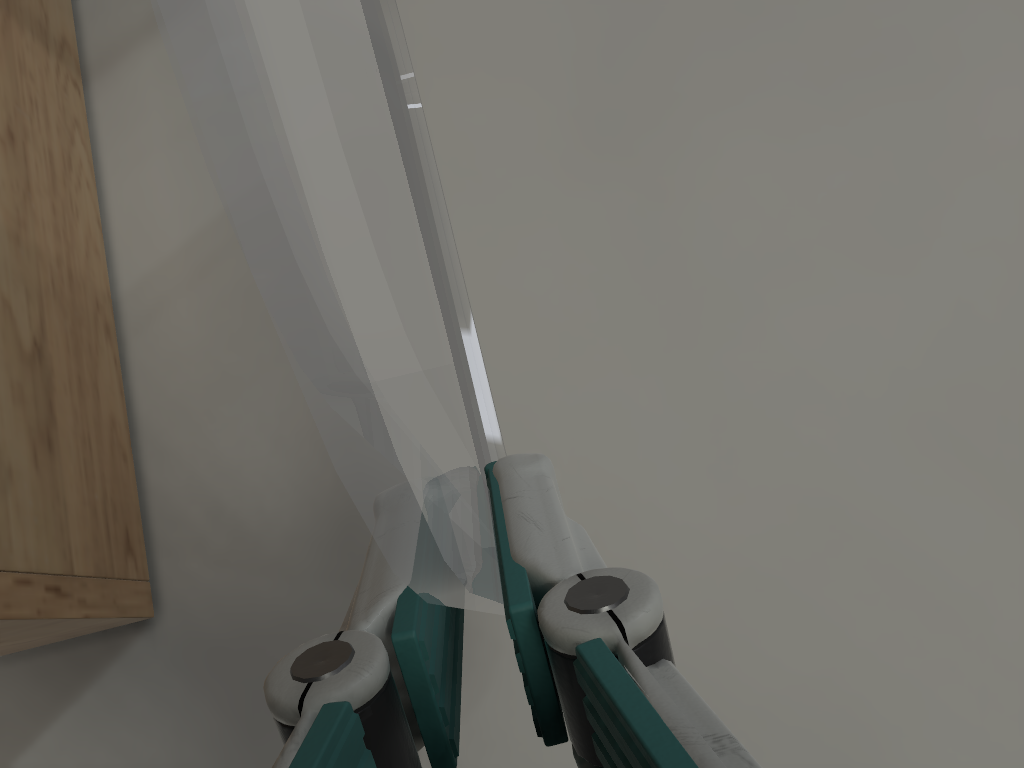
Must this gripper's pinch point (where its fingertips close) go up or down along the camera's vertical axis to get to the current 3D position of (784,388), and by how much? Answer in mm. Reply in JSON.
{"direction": "up", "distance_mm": 30}

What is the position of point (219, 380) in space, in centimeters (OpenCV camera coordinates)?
(-15.4, -0.2, 48.0)

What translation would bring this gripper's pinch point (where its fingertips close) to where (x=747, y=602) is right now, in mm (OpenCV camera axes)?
(119, 71, 263)

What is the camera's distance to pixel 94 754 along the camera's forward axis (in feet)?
1.438

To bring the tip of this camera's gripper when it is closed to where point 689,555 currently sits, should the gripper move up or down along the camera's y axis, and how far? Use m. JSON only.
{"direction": "down", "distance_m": 0.050}

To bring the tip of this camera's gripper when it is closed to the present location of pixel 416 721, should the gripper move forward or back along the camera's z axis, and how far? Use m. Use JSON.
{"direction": "back", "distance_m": 0.030}

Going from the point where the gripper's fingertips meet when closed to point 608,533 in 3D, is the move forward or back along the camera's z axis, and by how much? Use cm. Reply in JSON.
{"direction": "forward", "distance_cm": 27.6}

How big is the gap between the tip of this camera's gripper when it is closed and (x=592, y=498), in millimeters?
285

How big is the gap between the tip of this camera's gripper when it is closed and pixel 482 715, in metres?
0.288

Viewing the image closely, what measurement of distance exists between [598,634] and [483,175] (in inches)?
16.13

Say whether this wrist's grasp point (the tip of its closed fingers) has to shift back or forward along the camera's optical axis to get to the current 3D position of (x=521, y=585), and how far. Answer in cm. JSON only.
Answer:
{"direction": "back", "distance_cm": 3.8}

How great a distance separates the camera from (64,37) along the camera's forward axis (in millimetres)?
517

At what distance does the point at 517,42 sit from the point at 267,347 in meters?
0.222

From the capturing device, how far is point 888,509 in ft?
1.436

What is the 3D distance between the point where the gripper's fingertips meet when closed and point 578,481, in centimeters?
28.6

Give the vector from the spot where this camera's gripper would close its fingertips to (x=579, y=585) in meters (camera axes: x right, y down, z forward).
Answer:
(0.016, -0.005, -0.044)

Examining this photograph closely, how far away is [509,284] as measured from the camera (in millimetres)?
480

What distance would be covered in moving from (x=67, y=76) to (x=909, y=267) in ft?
1.536

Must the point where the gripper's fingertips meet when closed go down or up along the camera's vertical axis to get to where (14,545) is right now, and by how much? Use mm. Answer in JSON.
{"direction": "down", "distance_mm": 29}

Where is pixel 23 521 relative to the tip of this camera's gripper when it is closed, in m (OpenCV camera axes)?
(-0.187, 0.022, 0.190)
